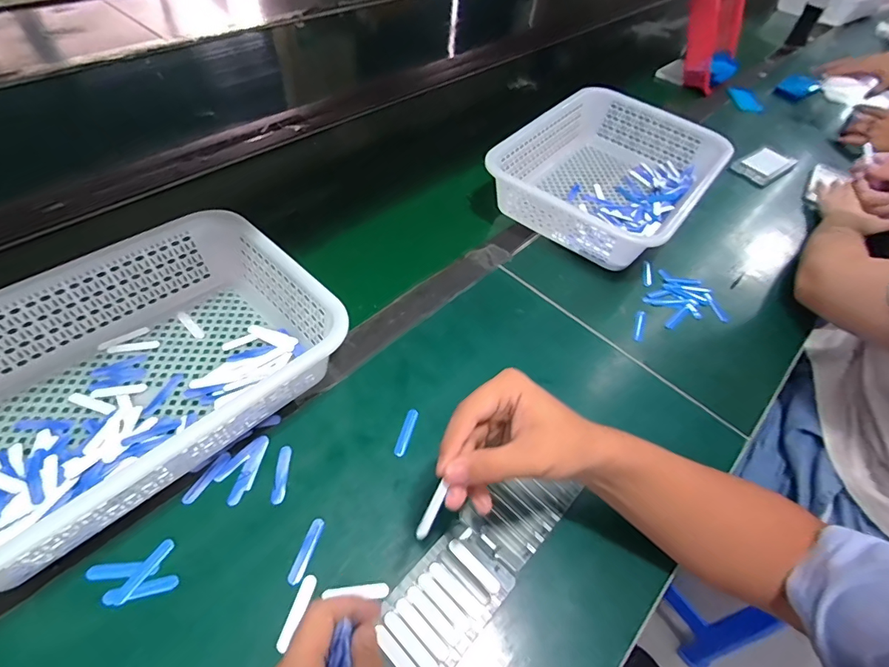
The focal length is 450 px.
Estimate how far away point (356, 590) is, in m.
0.35
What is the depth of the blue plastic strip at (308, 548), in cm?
37.0
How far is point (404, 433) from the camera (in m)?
0.44
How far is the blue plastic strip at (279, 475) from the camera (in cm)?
40.8
